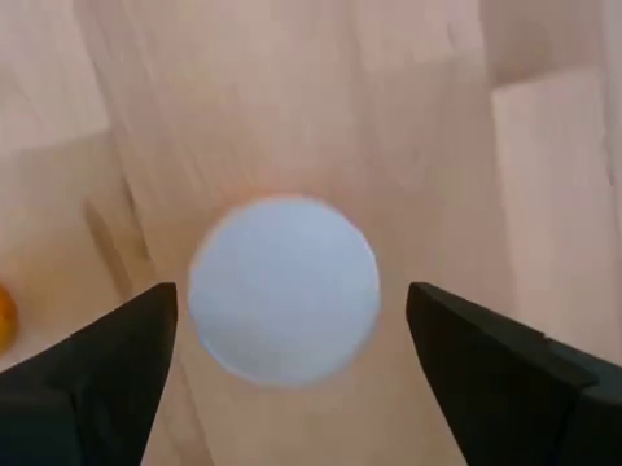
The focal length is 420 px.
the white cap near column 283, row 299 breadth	4.4 centimetres.
